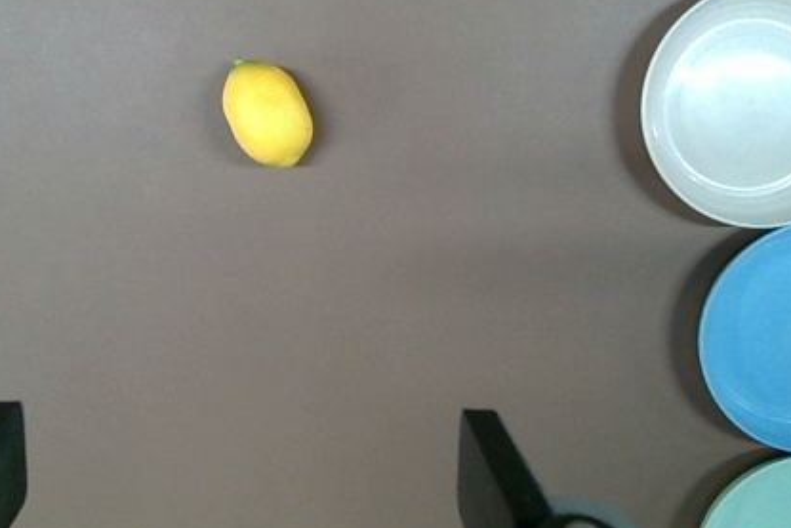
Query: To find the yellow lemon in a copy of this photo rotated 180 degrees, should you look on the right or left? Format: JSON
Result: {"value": "right"}
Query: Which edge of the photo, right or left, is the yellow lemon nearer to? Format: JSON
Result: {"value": "left"}
